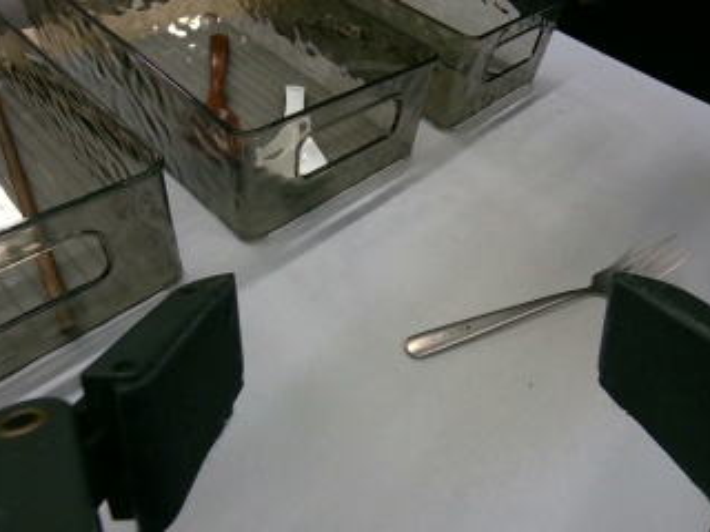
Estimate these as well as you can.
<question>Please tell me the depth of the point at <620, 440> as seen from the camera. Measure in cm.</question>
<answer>22.8 cm</answer>
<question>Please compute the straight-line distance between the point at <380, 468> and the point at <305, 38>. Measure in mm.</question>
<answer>322 mm</answer>
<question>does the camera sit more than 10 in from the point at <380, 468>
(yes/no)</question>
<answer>no</answer>
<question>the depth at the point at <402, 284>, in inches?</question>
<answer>10.9 in</answer>
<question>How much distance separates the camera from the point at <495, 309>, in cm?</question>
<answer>27.2 cm</answer>
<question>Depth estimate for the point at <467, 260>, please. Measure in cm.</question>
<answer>29.4 cm</answer>
